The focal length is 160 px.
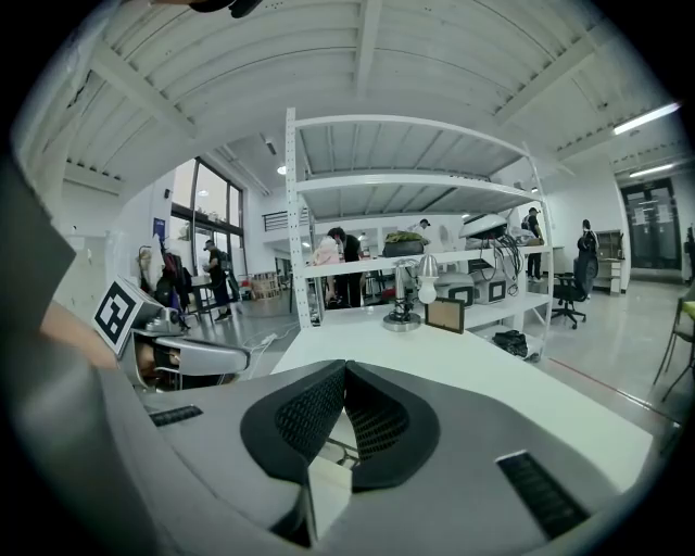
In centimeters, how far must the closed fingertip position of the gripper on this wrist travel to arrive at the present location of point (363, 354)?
37.3

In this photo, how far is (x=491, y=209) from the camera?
115.2 centimetres

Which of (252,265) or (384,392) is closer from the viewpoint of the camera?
(384,392)

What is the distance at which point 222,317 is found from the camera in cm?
272.5

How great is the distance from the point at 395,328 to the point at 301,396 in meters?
0.558

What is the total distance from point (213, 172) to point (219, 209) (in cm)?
120.6

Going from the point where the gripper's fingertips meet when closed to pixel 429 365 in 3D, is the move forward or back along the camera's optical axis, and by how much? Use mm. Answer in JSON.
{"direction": "forward", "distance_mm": 230}

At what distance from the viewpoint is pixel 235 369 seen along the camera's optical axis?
14.7 cm

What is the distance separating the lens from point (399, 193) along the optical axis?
930mm

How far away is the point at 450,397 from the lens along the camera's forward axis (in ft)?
0.174

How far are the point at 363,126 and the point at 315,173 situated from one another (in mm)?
601

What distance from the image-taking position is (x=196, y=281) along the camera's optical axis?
2532 mm

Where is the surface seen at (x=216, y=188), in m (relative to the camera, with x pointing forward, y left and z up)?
(3.926, 4.060, 2.756)

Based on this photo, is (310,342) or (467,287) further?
(467,287)

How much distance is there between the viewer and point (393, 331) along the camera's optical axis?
56.4 centimetres

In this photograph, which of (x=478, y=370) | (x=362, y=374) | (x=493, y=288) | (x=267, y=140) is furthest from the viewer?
(x=267, y=140)

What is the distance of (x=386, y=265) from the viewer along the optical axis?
73.6 cm

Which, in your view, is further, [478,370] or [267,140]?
[267,140]

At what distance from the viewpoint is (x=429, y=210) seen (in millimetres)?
1247

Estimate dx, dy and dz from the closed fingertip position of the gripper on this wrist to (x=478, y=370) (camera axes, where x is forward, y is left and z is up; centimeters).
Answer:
(16.4, -29.1, -15.1)

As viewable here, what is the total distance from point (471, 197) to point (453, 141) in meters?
0.427

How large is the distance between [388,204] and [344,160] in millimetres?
491

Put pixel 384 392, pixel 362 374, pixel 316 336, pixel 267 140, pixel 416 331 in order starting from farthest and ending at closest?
pixel 267 140
pixel 316 336
pixel 416 331
pixel 362 374
pixel 384 392

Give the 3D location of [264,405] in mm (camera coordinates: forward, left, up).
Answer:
(49, 32, -49)

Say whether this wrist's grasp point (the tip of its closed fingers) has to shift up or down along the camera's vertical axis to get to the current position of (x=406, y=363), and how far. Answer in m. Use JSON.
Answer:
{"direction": "down", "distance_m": 0.160}

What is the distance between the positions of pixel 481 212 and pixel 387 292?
128.9 centimetres

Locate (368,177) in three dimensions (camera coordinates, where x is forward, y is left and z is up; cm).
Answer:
(71.3, -10.2, 47.8)
